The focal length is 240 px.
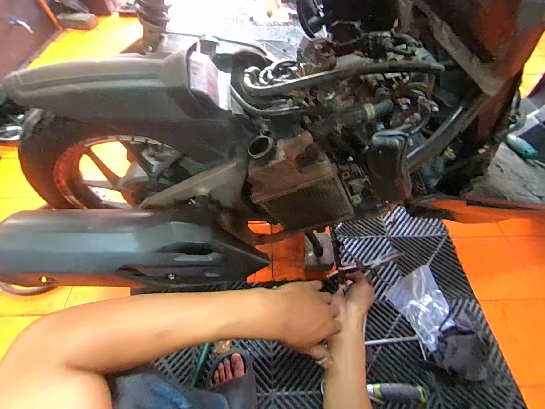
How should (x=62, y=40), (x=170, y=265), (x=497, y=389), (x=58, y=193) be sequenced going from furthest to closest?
(x=62, y=40) > (x=497, y=389) > (x=58, y=193) > (x=170, y=265)

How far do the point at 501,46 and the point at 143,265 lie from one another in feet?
1.689

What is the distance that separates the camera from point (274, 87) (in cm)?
34.6

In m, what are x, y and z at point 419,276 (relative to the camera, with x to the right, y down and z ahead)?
(0.416, 0.204, 0.666)

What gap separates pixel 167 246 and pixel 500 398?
856mm

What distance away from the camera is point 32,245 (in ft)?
1.230

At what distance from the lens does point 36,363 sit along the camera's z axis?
0.677 ft

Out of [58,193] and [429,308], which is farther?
[429,308]

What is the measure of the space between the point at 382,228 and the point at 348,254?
18.1cm

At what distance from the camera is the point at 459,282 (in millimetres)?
728

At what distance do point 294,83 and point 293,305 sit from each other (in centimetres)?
30.5

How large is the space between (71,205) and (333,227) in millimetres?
730

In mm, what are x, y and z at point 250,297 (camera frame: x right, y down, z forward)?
(-28, 115, 292)

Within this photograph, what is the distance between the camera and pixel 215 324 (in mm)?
267

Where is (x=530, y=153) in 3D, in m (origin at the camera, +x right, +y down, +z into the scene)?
(0.569, -0.113, 0.520)

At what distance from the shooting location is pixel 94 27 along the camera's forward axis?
1.552m

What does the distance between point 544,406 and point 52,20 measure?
116.18 inches

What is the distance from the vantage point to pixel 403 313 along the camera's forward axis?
0.660 meters

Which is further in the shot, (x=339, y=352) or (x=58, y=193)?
(x=58, y=193)

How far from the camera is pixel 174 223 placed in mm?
401

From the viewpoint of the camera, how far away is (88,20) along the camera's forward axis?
1.564 meters

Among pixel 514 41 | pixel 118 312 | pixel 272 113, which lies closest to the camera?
pixel 514 41

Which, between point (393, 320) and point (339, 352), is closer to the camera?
point (339, 352)
